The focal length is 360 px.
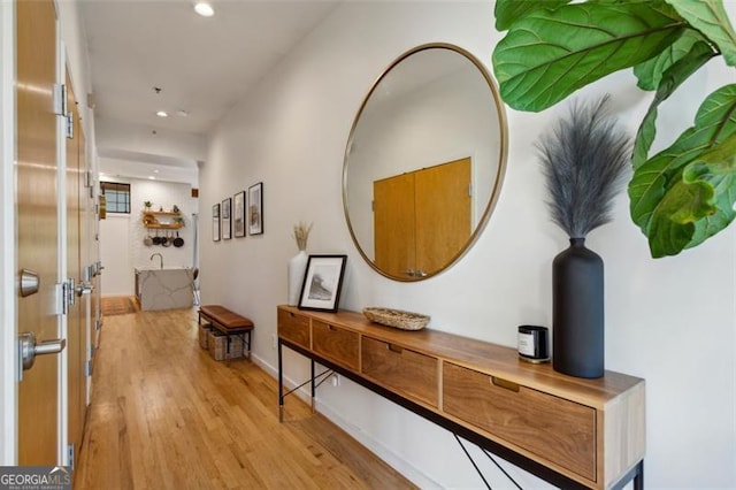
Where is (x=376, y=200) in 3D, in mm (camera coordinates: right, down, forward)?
(53, -271, 2213)

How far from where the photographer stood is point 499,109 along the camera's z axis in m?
1.54

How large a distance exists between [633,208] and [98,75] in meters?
4.66

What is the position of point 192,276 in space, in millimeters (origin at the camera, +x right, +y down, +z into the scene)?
(-3884, 700, 8000)

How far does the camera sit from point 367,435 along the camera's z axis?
229cm

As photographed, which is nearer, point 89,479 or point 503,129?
point 503,129

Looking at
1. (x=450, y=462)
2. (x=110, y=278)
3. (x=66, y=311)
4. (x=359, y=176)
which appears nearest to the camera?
(x=66, y=311)

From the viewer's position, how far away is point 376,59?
2.25 meters

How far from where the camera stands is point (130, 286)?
945 centimetres

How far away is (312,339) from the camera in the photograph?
226 cm

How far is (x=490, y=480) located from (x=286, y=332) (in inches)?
60.9

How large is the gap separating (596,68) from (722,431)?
3.54ft

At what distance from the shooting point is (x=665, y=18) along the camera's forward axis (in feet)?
1.91

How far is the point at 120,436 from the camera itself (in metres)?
2.41

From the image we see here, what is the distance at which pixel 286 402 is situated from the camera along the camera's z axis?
9.79ft

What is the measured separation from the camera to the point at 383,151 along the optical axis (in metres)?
2.17

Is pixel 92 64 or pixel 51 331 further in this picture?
pixel 92 64

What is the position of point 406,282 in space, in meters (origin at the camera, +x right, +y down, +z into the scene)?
(0.21, 0.21, 2.00)

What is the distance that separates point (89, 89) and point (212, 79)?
3.71ft

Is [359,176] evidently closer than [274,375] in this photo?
Yes

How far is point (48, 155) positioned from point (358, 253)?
1582 millimetres

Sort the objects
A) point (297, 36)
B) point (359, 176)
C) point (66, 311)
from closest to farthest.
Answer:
1. point (66, 311)
2. point (359, 176)
3. point (297, 36)

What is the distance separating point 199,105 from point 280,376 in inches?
136
